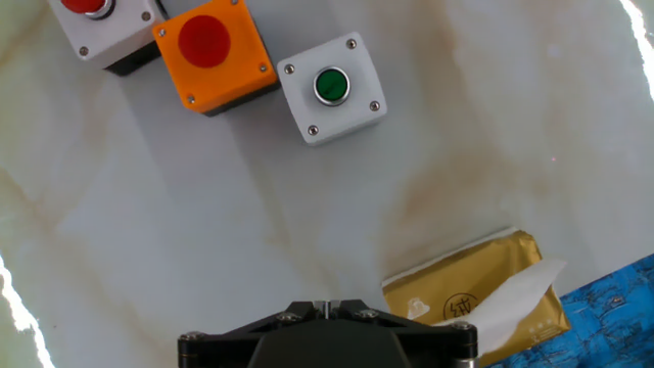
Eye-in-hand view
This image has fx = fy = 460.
(1) Point to a green button.
Solution: x=332, y=87
(2) Give me the depth of the red button at pixel x=213, y=51. Roughly is fine. Spell it out.
Solution: three hundred fifty-nine millimetres
